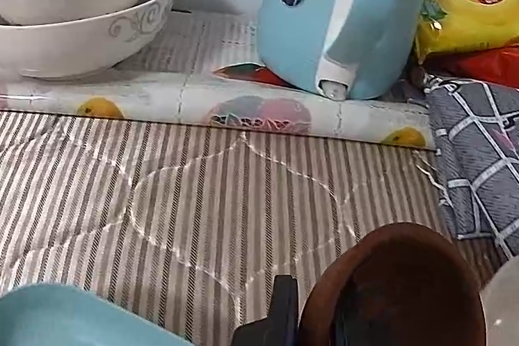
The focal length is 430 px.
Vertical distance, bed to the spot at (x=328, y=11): 90 millimetres
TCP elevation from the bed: 115 millimetres
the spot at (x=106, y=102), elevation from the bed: 21 millimetres
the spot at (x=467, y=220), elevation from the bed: 17 millimetres
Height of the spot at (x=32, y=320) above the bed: 33 millimetres
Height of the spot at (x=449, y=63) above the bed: 34 millimetres
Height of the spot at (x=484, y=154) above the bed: 57 millimetres
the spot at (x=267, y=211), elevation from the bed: 0 millimetres
